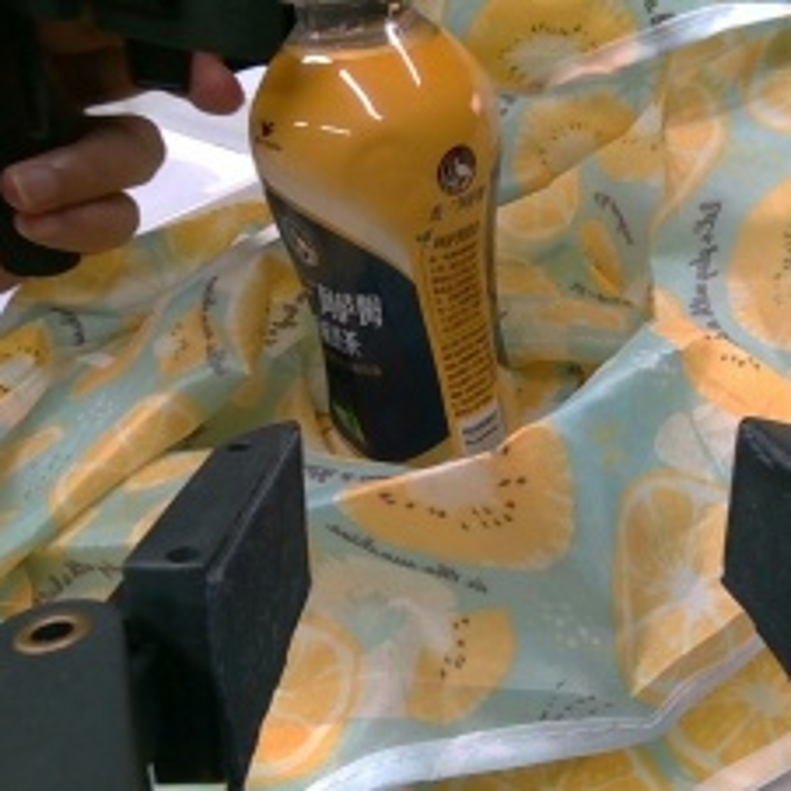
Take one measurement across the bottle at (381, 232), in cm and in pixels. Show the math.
Actual size ≈ 5.2 cm
Endpoints: (280, 235), (490, 229)
Size in pixels = sqrt((490 - 280)^2 + (235 - 229)^2) = 210 px
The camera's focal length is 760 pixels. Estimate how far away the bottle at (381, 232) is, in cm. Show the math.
Depth = focal length * actual size / size in pixels = 760 * 5.2 / 210 = 18.8 cm
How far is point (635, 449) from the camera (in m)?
0.153
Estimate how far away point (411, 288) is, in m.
0.186
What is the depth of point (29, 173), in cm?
21.3
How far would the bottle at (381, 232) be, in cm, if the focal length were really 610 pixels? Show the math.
Depth = focal length * actual size / size in pixels = 610 * 5.2 / 210 = 15.1 cm
